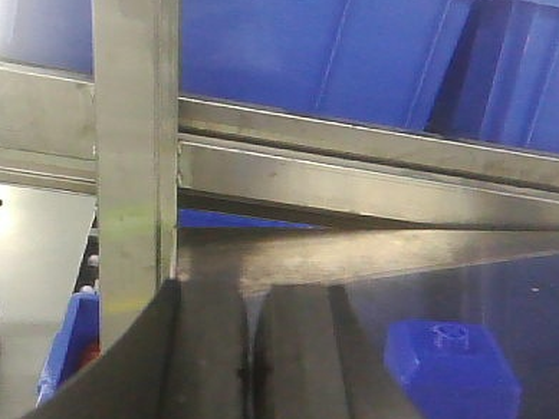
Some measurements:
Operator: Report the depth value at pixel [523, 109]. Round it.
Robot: I'd estimate 27 in.
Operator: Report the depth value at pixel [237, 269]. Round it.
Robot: I'd estimate 21 in.
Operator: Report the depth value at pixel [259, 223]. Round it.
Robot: I'd estimate 24 in.
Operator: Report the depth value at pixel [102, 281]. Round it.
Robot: I'd estimate 22 in.
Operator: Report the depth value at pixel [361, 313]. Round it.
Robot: I'd estimate 19 in.
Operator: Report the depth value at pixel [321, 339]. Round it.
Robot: I'd estimate 4 in.
